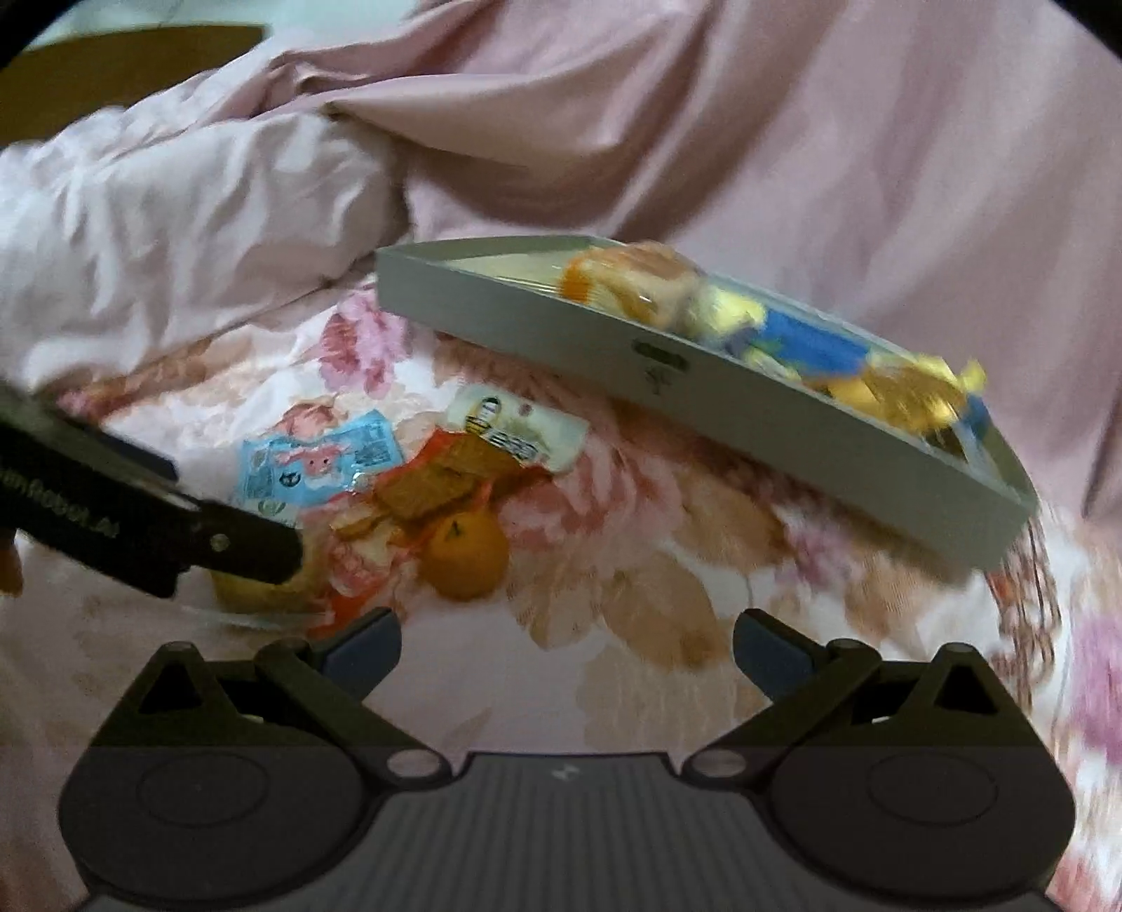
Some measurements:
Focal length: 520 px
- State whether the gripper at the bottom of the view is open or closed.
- The gripper is open, with its two fingers spread wide apart.
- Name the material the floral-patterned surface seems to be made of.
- Fabric
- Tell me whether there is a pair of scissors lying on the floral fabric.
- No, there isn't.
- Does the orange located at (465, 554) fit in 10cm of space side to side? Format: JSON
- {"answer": true}
